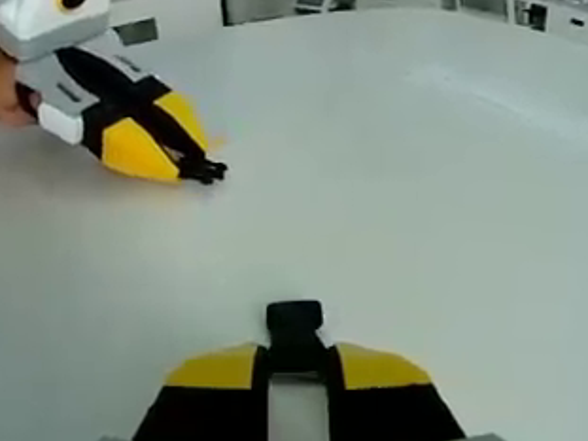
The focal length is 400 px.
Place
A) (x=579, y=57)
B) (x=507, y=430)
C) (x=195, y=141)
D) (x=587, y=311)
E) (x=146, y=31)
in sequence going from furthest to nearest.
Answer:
1. (x=146, y=31)
2. (x=579, y=57)
3. (x=195, y=141)
4. (x=587, y=311)
5. (x=507, y=430)

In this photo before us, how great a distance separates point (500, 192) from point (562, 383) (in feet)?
0.43

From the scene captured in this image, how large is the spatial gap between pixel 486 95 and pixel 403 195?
0.22m

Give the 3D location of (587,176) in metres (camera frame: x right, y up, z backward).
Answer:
(0.208, 0.025, -0.227)

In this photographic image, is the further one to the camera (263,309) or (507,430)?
(263,309)

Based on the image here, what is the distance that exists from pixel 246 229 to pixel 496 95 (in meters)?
0.30

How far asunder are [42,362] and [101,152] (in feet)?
0.41

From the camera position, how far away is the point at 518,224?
0.633ft

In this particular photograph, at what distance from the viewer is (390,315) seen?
15.3 cm

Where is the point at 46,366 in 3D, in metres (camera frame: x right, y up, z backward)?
(-0.098, -0.061, -0.130)

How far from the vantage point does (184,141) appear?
23.5 centimetres

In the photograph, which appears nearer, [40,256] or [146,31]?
[40,256]

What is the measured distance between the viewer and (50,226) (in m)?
0.20

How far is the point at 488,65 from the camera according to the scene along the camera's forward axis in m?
0.45

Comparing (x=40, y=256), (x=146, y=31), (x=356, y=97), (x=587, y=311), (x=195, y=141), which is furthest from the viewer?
(x=146, y=31)

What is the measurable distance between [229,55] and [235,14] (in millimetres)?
4113

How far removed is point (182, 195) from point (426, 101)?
237 millimetres

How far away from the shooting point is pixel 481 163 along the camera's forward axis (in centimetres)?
24.7

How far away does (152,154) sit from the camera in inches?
8.42

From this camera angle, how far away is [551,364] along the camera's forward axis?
0.407 feet

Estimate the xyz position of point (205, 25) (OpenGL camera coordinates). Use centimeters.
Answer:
(-48.1, 102.6, -191.2)

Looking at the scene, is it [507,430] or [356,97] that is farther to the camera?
[356,97]

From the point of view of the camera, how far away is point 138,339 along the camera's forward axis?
0.14 metres
